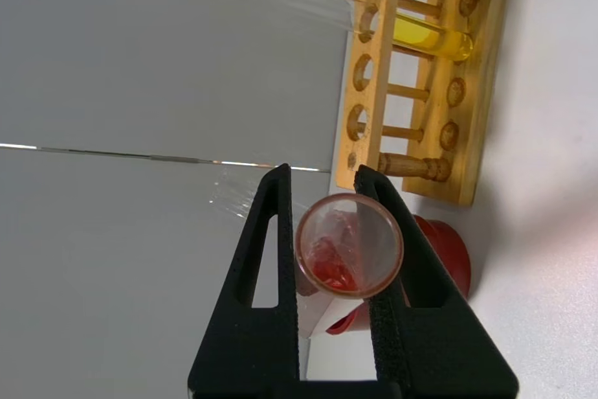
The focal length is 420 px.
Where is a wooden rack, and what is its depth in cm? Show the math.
Pixel: (463, 6)
Edges: (351, 67), (492, 85)
Apparent size = sqrt((492 - 351)^2 + (85 - 67)^2) = 142 px
True size ≈ 9.3 cm
Distance from the camera = focal length * true size / apparent size = 420 * 9.3 / 142 = 27.5 cm
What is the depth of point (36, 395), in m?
0.420
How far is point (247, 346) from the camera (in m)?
0.074
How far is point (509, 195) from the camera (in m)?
0.253
